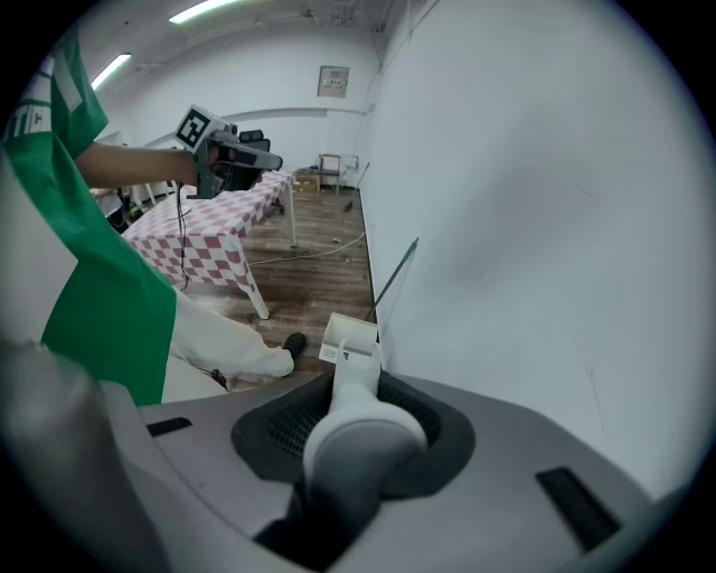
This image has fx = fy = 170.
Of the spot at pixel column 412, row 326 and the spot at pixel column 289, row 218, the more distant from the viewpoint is the spot at pixel column 289, row 218.
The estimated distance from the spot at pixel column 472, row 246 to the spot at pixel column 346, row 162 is 10.4ft.
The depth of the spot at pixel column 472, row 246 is 1.2ft.
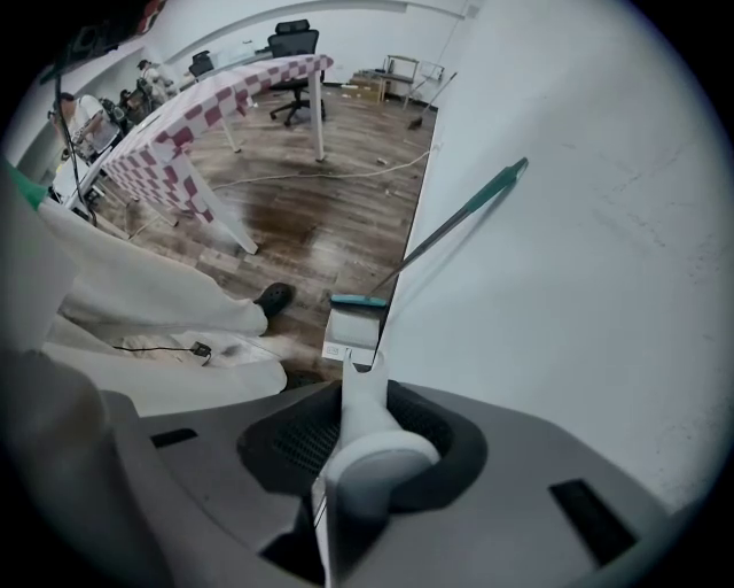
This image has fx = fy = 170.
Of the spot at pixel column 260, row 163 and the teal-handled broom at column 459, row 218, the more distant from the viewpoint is the spot at pixel column 260, row 163.
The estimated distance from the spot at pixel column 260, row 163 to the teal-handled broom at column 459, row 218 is 5.2ft.
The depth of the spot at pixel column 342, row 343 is 2.6ft.
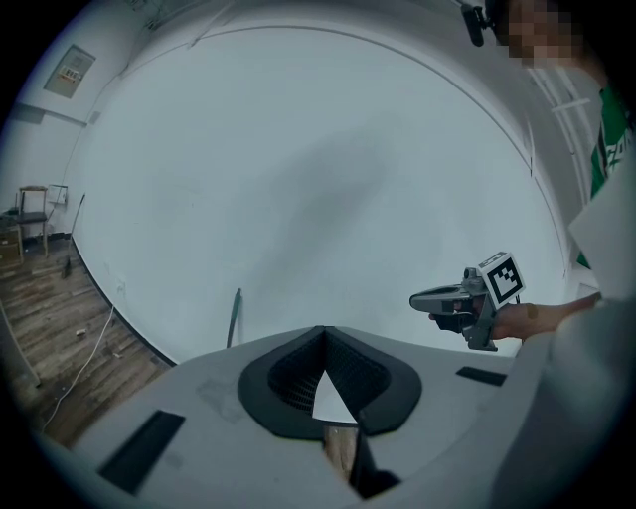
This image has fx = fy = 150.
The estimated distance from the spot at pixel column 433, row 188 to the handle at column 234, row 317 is 2.9ft.
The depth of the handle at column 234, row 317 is 1.6ft.
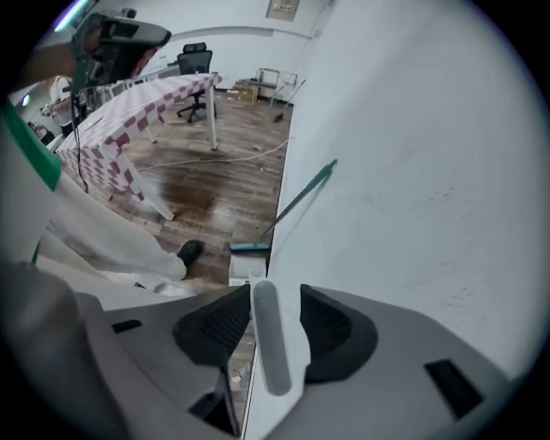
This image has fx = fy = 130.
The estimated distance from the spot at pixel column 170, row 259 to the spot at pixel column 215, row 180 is 2.5ft.
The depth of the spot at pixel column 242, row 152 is 4.2ft.
